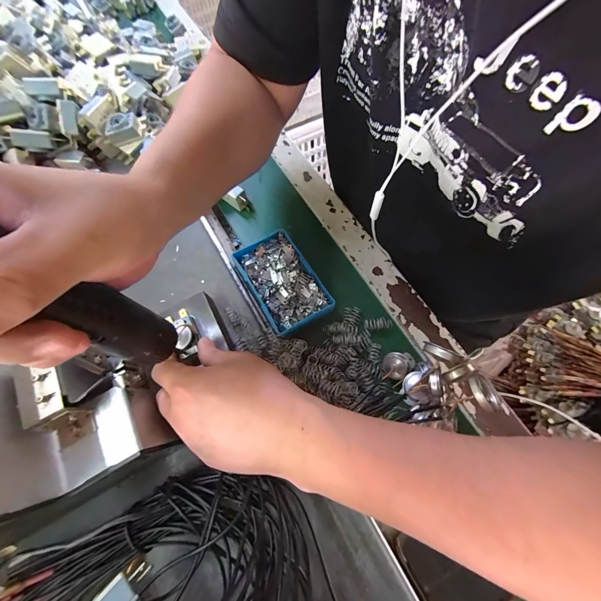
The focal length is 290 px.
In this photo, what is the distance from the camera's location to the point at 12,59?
0.354 meters

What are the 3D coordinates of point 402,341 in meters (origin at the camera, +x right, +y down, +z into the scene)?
(0.109, 0.044, 0.311)

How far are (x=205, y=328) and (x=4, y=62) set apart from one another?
16.29 inches

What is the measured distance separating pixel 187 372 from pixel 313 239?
8.87 inches

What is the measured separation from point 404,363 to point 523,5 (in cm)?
27.7

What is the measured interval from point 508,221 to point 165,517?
0.342 metres

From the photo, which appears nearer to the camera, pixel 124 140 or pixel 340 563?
pixel 340 563

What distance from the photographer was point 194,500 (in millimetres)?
236

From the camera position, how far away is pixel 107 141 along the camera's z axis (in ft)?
1.200

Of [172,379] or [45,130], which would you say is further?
[45,130]

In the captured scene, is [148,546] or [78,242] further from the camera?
[148,546]

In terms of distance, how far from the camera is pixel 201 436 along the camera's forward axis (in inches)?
7.41

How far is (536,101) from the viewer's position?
156 mm

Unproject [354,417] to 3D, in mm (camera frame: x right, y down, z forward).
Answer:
(32, 69, 171)

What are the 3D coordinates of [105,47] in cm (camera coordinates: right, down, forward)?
(-29.0, -37.7, 43.4)

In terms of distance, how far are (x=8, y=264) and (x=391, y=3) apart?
0.823ft

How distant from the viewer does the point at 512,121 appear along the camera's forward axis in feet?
0.558

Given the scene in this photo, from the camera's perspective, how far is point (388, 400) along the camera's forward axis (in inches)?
10.57

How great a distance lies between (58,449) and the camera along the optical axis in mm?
196

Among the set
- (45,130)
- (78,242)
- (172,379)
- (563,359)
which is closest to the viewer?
(78,242)

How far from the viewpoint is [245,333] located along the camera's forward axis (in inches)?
11.64

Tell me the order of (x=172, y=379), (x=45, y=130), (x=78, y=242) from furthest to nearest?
1. (x=45, y=130)
2. (x=172, y=379)
3. (x=78, y=242)

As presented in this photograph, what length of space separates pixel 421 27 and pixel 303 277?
22.1 centimetres
